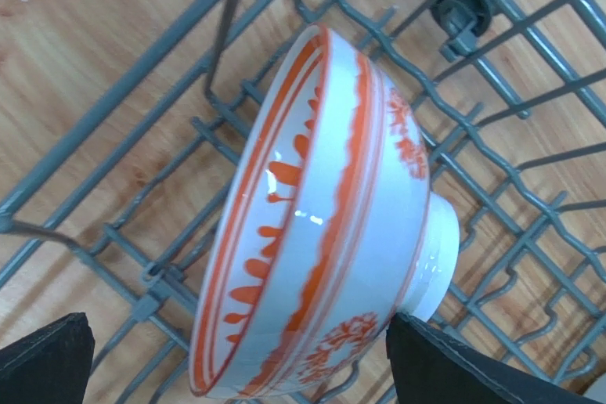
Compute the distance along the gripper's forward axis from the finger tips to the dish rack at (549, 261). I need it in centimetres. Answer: around 7.4 cm
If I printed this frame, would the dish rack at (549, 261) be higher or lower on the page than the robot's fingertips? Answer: higher
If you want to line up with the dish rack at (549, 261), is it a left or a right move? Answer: right
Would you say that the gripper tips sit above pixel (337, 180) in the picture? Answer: no
